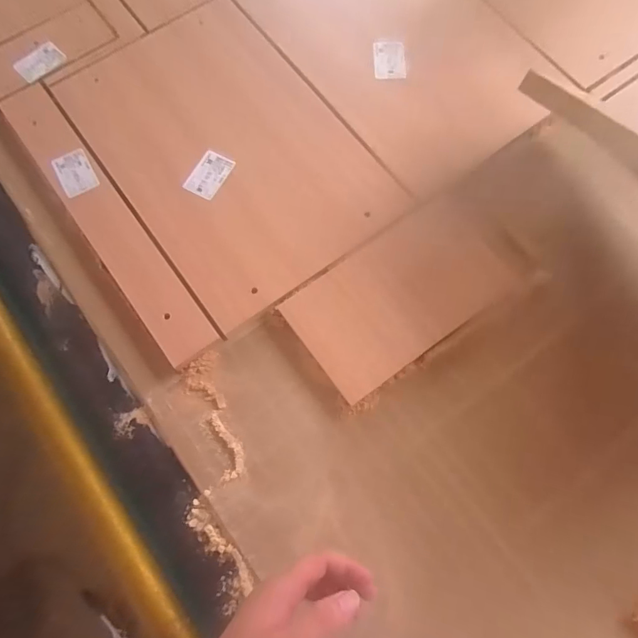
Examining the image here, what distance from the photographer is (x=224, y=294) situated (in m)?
0.481

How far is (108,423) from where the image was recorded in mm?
463

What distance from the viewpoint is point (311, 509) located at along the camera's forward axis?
0.418 meters

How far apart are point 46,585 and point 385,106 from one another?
1930 millimetres

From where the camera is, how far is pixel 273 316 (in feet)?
1.570

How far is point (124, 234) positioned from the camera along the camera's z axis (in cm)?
50.9

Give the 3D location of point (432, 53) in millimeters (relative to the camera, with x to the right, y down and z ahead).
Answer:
(151, -349, 591)

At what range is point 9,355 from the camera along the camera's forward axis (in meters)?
0.478

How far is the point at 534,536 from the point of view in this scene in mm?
405

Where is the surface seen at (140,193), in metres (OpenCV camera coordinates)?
(-0.213, -0.147, 0.528)

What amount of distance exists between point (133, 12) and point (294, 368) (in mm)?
547

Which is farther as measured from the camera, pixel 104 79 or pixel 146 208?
pixel 104 79

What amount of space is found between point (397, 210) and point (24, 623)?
1971 millimetres

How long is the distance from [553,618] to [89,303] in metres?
0.591

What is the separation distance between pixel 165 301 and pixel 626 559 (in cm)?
55.2

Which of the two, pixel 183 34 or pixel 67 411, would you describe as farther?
pixel 183 34

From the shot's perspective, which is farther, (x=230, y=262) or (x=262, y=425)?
(x=230, y=262)

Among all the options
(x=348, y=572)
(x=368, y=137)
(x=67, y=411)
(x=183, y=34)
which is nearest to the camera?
(x=348, y=572)

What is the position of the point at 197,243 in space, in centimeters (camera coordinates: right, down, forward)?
(-14.0, -8.5, 50.2)

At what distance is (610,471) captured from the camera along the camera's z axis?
0.427 metres

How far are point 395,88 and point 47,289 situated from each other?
1.648 ft

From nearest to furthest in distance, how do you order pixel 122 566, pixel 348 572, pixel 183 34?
1. pixel 348 572
2. pixel 122 566
3. pixel 183 34

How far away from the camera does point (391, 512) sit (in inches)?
16.40
